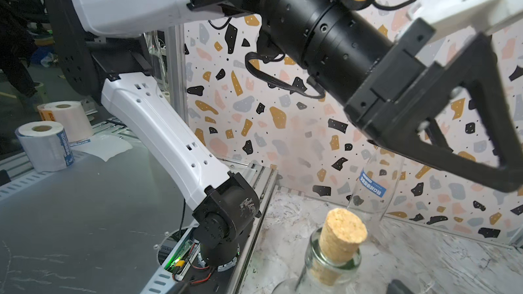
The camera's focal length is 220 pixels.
Operator: Is the label @ (373, 186) left or right of the gripper, and by how much?
Robot: 0.159 meters to the right, approximately.
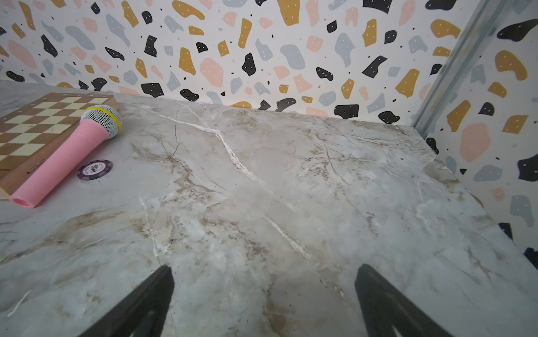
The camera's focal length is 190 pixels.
Operator: Is the poker chip left or right of the gripper, and by how much?
Robot: 0.241 meters to the left, approximately.
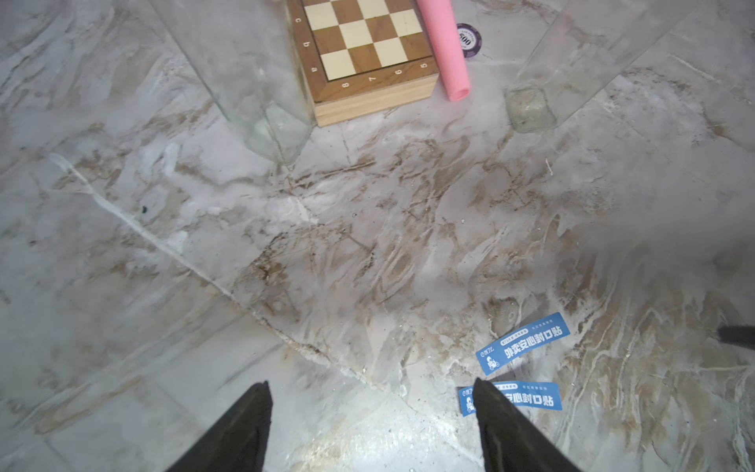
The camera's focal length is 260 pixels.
Operator: Is the chessboard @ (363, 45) left or right of the gripper, and by how much?
Robot: 0.009 meters to the left, approximately.
